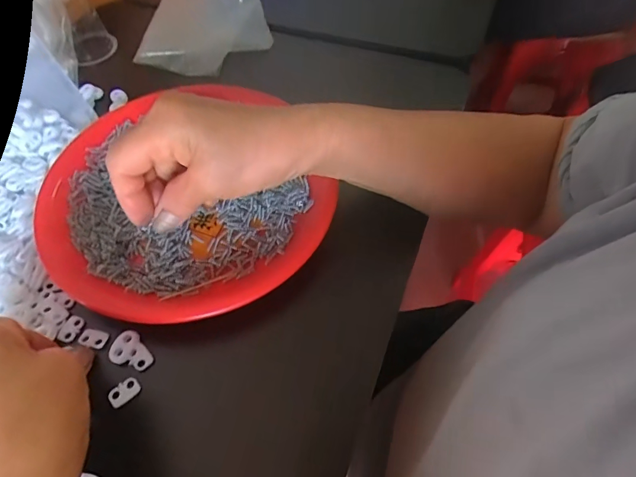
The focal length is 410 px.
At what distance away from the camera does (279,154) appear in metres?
0.248

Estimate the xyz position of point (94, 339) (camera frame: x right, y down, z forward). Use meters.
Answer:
(-0.153, 0.070, 0.280)

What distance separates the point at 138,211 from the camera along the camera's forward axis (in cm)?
26.5

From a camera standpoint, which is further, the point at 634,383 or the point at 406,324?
the point at 406,324

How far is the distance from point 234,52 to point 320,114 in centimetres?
25.0

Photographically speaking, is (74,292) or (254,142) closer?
(254,142)

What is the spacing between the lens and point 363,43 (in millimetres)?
470

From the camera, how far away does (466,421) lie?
22.5 cm

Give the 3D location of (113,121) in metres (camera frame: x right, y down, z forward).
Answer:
(-0.185, -0.106, 0.370)

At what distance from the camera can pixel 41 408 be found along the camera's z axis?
0.609ft

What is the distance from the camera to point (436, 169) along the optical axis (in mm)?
293

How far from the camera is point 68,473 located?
0.178 metres

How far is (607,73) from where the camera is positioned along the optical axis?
834 mm

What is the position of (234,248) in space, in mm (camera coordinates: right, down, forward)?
(-64, 8, 315)

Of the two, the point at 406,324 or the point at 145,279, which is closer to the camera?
the point at 145,279

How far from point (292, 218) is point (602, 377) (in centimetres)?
22.2

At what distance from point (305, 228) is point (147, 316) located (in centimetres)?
12.5

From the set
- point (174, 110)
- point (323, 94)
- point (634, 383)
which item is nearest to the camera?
point (634, 383)

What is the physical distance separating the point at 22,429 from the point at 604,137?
34.8cm

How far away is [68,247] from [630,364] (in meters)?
0.343

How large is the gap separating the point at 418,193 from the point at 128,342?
0.751 feet

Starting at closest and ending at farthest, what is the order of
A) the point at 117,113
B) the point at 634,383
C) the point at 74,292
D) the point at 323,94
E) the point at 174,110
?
the point at 634,383, the point at 174,110, the point at 74,292, the point at 117,113, the point at 323,94

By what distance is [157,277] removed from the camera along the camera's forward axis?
0.974 feet
